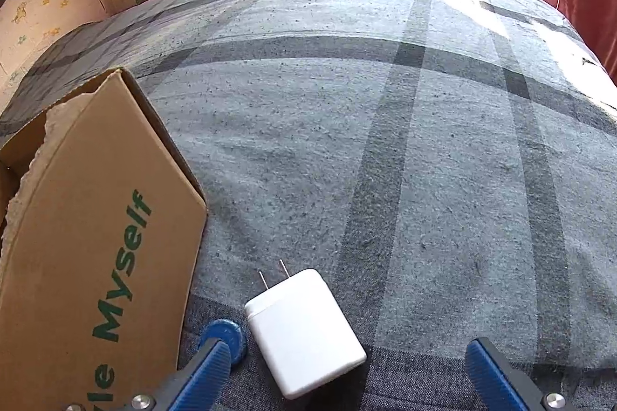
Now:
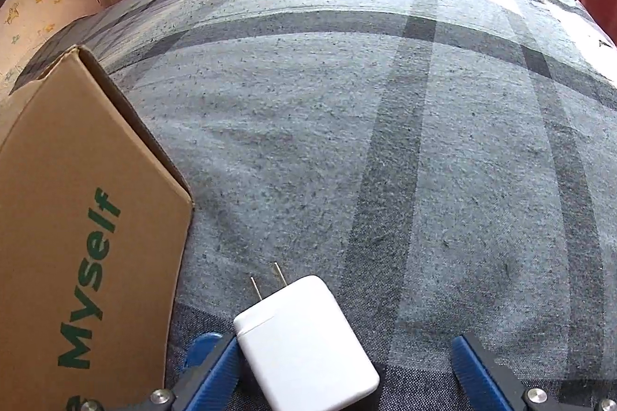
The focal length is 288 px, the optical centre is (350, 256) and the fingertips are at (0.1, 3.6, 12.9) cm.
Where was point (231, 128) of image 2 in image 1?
[240, 145]
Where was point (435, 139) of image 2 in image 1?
[417, 158]
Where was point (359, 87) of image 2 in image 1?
[353, 111]
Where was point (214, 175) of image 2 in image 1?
[226, 186]
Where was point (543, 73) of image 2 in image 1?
[522, 95]
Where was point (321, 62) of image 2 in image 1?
[320, 87]
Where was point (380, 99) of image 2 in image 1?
[371, 122]
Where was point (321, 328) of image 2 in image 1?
[318, 311]
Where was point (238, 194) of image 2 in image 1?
[248, 203]
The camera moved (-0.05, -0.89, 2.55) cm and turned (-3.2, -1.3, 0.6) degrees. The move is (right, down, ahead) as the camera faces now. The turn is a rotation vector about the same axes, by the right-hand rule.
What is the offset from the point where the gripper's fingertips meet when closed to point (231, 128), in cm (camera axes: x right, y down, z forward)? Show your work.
Match in image 1: (240, 145)
Lens distortion: too large to triangulate
Depth by eye ≈ 16.1 cm
Right of the camera ≈ -7.7 cm
Down from the camera ≈ -8.3 cm
Offset = (right, down, depth) − fingertips = (-7.7, -8.3, 16.1) − (0.1, 3.6, 12.9) = (-7.8, -11.9, 3.2) cm
Is that point where the fingertips would close? no
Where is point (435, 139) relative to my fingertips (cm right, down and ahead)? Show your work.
Match in image 1: (417, 158)
Lens distortion: too large to triangulate
Depth by eye ≈ 14.9 cm
Right of the camera ≈ 4.9 cm
Down from the camera ≈ -6.7 cm
Offset = (right, down, depth) − fingertips = (4.9, -6.7, 14.9) − (0.1, 3.6, 12.9) = (4.8, -10.3, 2.0) cm
Is that point where the fingertips would close? no
